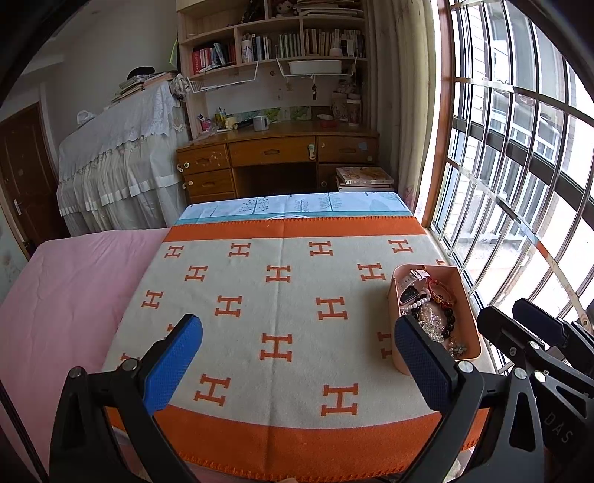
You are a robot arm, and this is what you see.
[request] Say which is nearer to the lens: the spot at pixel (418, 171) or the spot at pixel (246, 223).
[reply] the spot at pixel (246, 223)
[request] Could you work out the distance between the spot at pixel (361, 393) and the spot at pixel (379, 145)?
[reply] approx. 124.8 centimetres
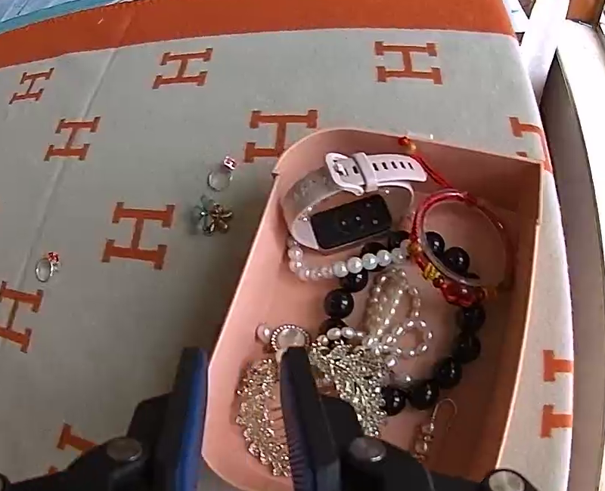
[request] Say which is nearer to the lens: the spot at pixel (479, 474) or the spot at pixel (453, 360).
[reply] the spot at pixel (479, 474)
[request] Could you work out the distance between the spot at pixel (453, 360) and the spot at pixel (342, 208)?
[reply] approx. 10.2 centimetres
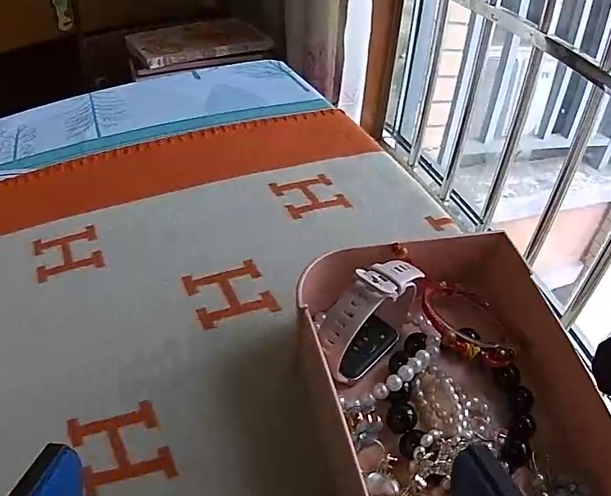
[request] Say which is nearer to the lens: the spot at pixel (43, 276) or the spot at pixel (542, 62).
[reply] the spot at pixel (43, 276)
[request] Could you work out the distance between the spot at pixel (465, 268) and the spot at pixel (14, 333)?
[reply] approx. 26.8 centimetres
